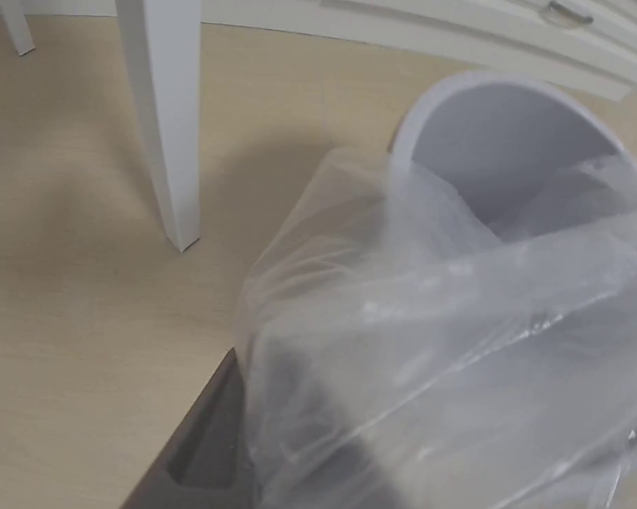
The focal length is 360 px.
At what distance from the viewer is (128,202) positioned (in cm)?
34.2

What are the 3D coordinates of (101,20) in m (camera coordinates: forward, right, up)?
(0.388, -0.314, 0.330)

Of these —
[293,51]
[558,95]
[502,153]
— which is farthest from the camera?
[293,51]

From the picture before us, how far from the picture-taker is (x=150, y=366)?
31.2 centimetres

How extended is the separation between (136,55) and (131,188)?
0.859 feet

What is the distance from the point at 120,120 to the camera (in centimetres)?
36.2

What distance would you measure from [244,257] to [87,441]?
0.231 meters

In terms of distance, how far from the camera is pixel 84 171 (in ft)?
1.098

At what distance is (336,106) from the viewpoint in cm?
45.5

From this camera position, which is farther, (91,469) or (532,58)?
(532,58)

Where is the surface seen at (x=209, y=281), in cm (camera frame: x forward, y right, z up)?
(34.9, -10.5, -2.9)

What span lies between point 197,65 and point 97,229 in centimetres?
26.3

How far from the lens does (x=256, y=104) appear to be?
421 mm

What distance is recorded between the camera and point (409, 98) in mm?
498

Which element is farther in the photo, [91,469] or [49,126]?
[49,126]

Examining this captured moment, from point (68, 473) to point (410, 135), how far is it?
1.243ft

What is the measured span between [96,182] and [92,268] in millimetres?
96

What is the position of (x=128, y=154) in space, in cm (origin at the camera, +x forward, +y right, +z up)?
(35.5, -21.1, 10.5)

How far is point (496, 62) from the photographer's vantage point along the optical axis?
0.565m

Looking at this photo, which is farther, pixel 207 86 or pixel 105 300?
pixel 207 86

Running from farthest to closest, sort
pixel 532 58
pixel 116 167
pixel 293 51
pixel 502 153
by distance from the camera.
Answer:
pixel 532 58 → pixel 293 51 → pixel 116 167 → pixel 502 153

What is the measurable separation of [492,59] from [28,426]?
0.821 m

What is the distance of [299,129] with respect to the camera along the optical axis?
0.429 m
